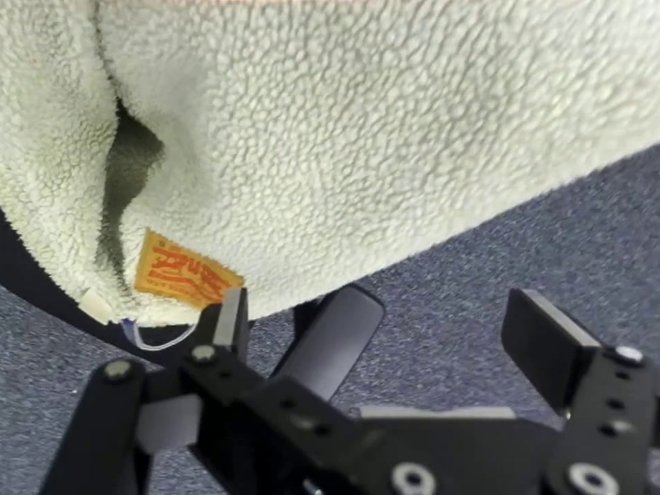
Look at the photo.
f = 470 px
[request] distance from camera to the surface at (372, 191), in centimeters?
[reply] 22.6 centimeters
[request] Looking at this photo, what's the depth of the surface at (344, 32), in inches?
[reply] 7.3 inches
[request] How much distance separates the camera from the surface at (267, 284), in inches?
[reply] 12.0 inches
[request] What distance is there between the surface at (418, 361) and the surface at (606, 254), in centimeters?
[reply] 61.7 centimeters
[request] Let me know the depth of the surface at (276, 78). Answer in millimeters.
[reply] 198 millimeters
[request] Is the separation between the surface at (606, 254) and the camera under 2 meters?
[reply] Yes
